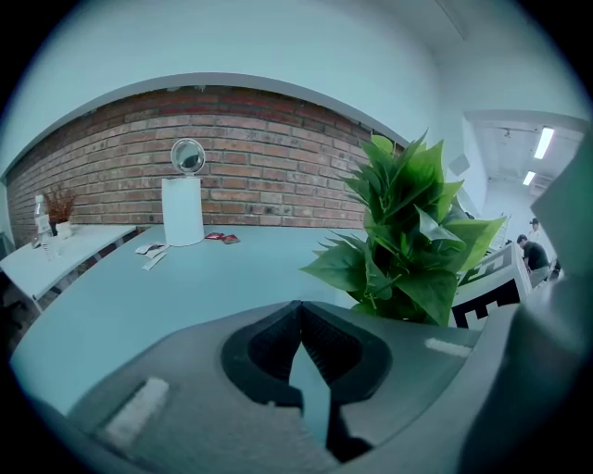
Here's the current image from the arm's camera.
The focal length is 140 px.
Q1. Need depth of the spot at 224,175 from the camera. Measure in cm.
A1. About 55.8 cm from the camera.

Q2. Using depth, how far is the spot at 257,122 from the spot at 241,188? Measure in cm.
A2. About 31.5 cm.

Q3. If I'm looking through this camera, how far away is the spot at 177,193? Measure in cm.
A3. Estimated at 32.9 cm.

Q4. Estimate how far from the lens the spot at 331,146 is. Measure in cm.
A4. Close to 66.5 cm.

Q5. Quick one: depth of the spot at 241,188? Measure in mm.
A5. Depth: 601 mm.

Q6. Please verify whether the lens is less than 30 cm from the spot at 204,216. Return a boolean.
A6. False

